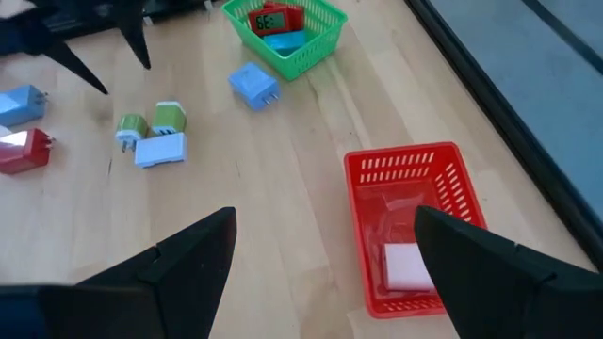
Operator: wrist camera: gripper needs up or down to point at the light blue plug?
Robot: up
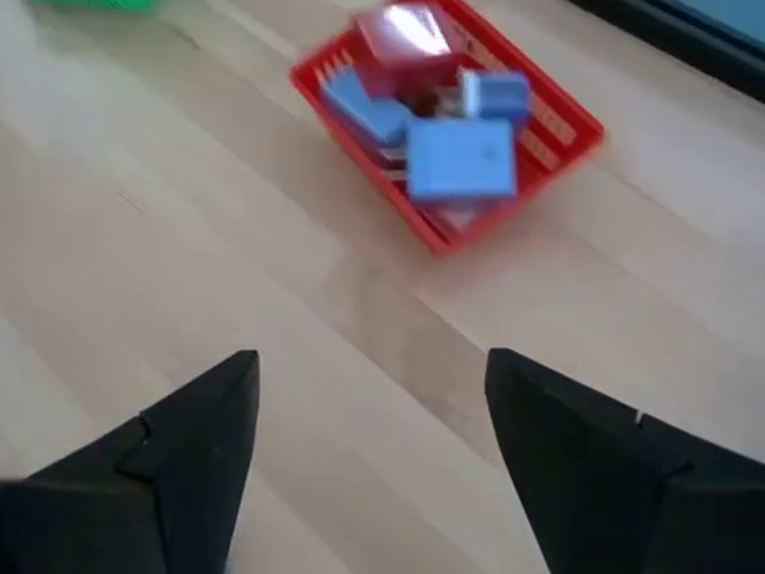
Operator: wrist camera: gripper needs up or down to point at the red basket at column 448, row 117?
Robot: up
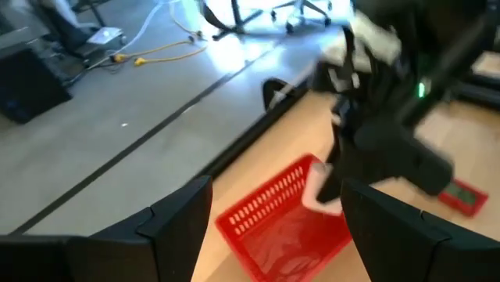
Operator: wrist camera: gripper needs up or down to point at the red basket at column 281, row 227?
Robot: down
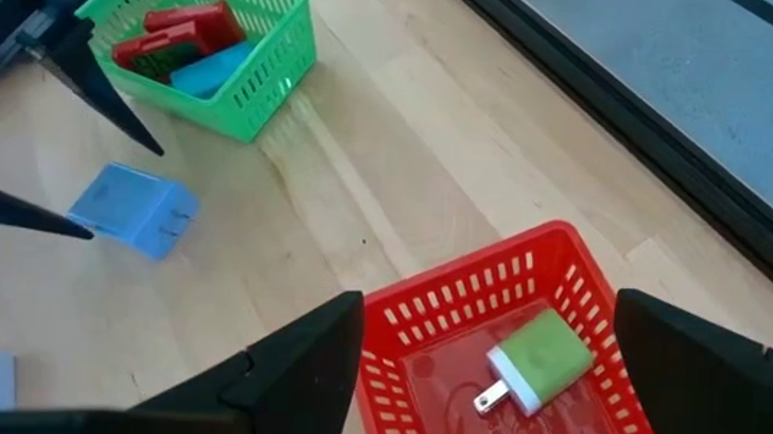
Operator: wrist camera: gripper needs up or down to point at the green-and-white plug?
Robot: down
